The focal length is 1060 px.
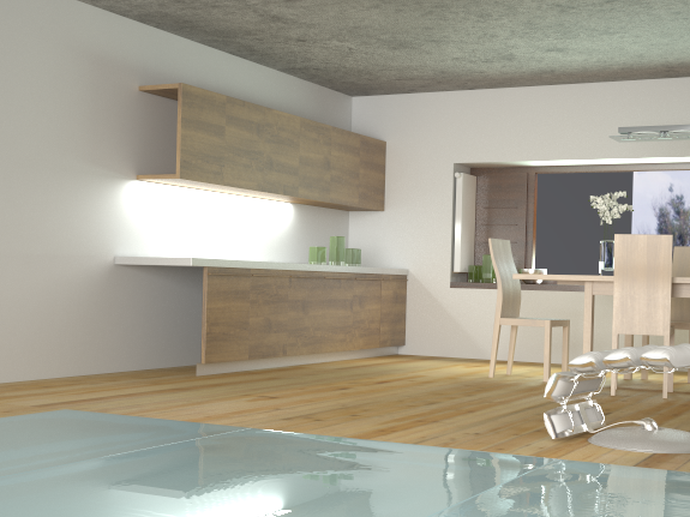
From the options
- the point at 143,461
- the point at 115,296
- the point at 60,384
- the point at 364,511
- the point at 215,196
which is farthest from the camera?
the point at 215,196

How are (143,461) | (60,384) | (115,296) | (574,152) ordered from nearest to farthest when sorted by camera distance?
(143,461) < (60,384) < (115,296) < (574,152)

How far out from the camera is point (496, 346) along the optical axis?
7.67m

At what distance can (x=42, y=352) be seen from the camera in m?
6.83

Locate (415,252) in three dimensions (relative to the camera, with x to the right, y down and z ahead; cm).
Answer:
(66, -6, 992)

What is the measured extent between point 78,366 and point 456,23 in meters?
3.42

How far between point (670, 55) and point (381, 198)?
10.2 ft

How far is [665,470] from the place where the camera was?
387 centimetres

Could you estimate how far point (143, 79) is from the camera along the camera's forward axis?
301 inches

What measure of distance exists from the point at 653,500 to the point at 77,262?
4720 millimetres

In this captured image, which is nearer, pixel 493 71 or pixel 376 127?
pixel 493 71

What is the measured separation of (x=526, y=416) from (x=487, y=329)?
13.6ft

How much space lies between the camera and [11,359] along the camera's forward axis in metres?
6.61

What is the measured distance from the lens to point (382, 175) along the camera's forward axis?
1004cm

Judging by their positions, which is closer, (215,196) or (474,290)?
(215,196)

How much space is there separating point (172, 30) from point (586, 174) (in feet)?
13.0

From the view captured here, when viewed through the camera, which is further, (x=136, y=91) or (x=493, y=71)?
(x=493, y=71)

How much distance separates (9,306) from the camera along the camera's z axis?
6588 millimetres

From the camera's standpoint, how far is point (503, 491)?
11.3ft

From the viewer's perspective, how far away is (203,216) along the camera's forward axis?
828cm

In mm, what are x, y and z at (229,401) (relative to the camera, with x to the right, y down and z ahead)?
(-627, 781, 5837)

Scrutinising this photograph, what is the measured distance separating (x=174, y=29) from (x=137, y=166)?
40.9 inches

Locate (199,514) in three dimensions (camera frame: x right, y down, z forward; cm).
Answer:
(-41, 73, 303)
